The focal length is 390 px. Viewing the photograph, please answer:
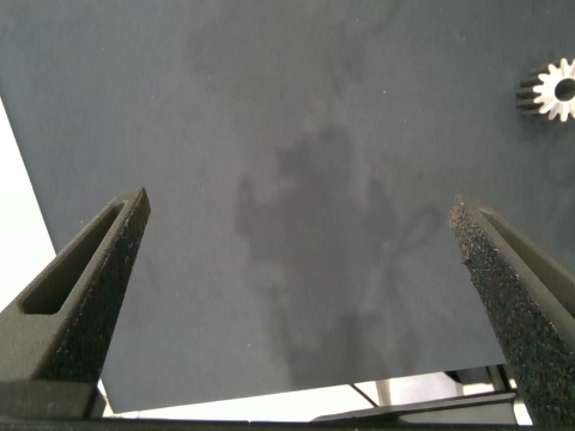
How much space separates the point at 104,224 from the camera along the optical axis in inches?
3.97

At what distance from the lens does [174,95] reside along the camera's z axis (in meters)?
0.321

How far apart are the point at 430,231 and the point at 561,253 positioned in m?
0.107

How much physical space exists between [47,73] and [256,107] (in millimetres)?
185

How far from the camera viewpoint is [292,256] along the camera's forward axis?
0.346 meters

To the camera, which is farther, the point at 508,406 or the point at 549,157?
the point at 508,406

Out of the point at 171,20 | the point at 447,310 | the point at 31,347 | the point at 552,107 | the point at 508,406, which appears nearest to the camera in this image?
the point at 31,347

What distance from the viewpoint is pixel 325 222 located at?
33.7 cm

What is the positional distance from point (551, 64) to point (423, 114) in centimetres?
8.7

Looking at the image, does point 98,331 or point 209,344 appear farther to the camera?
point 209,344

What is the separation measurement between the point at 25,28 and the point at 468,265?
0.382 metres

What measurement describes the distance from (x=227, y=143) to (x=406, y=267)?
7.39 inches

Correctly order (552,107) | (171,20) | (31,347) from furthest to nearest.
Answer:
(171,20) → (552,107) → (31,347)

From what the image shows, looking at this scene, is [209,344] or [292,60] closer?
[292,60]

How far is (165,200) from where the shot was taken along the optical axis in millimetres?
341

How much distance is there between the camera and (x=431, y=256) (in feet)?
1.107

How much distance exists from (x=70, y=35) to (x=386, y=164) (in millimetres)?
286

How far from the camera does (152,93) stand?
1.055 ft

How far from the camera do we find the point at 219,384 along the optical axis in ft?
1.234

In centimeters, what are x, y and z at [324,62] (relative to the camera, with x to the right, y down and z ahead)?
(2.9, -12.1, 30.9)

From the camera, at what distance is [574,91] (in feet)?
0.923

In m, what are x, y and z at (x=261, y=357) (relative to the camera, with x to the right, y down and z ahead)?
(-0.025, 0.135, 0.367)

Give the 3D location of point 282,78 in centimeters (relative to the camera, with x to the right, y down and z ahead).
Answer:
(-0.5, -11.1, 31.4)
